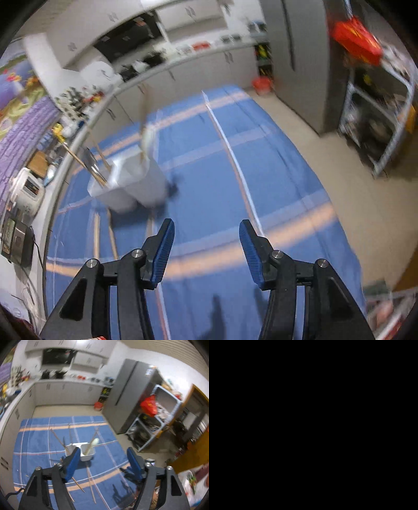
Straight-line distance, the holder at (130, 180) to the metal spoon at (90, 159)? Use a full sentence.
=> The segment joining the holder at (130, 180) and the metal spoon at (90, 159) has a length of 14.9 centimeters.
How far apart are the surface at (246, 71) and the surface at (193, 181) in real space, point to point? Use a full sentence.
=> Going straight from the surface at (246, 71) to the surface at (193, 181) covers 219.0 centimeters.
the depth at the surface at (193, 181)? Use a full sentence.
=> The surface at (193, 181) appears at a camera distance of 32.7 centimeters.
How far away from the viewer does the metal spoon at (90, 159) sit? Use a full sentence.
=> Looking through the camera, the metal spoon at (90, 159) is about 29.2 centimeters away.
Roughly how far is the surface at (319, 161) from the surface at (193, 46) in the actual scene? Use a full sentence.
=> As the crow flies, the surface at (319, 161) to the surface at (193, 46) is 223.3 centimeters.
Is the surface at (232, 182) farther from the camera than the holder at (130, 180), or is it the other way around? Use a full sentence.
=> Between the surface at (232, 182) and the holder at (130, 180), the greater distance from the camera belongs to the surface at (232, 182).
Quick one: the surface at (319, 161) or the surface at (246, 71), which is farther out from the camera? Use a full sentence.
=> Measured from the camera, the farther of the surface at (246, 71) and the surface at (319, 161) is the surface at (246, 71).
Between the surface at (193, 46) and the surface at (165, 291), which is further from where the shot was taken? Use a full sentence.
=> In terms of distance to the camera, between the surface at (165, 291) and the surface at (193, 46) the larger belongs to the surface at (193, 46).
